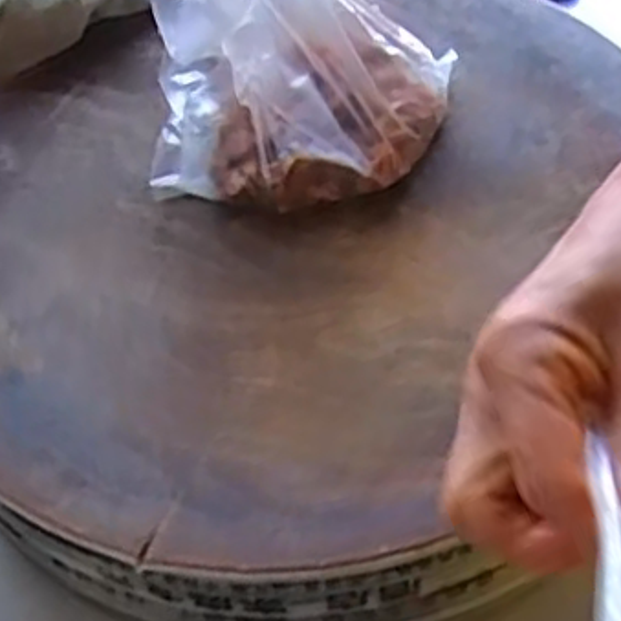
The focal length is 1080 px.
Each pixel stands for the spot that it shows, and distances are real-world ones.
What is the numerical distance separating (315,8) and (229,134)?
3.54 inches

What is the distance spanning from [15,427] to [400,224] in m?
0.233

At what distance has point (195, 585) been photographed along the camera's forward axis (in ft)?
1.662

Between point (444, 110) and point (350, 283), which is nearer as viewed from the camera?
point (350, 283)

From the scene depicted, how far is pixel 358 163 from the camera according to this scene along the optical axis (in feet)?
2.028

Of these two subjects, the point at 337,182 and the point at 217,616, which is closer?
the point at 217,616

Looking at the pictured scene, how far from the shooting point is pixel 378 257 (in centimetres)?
59.6

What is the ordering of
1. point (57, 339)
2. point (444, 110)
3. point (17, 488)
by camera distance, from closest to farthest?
point (17, 488), point (57, 339), point (444, 110)

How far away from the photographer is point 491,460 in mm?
320

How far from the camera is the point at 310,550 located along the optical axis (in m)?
0.490

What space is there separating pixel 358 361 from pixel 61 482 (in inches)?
6.12

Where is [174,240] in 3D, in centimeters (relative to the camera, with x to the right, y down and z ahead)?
(-7.9, -4.1, 62.6)

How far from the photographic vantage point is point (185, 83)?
0.661 meters

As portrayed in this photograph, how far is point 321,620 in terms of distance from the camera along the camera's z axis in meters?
0.523

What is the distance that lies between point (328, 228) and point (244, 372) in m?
0.105

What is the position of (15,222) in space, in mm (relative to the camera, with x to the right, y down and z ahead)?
(-177, -53, 643)

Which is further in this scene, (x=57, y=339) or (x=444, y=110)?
(x=444, y=110)

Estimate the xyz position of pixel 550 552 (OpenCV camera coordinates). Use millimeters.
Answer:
(66, 66, 311)

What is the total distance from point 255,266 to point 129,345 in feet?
0.272

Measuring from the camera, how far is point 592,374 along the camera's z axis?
0.308m

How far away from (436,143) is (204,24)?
0.560 ft

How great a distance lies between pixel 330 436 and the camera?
1.729 ft

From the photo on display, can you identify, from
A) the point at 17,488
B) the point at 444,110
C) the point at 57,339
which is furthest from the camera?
the point at 444,110
